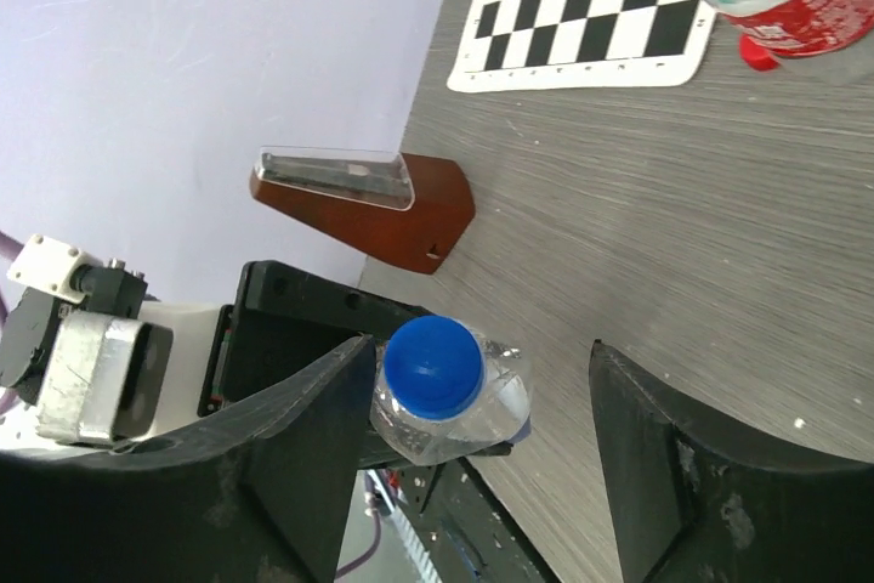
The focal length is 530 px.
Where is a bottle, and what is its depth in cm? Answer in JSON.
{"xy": [453, 389], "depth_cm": 15.2}
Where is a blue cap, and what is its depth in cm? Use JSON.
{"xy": [431, 357], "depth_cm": 15.4}
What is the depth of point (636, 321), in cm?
35.2
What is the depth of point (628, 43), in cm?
39.0
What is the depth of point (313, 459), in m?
0.101
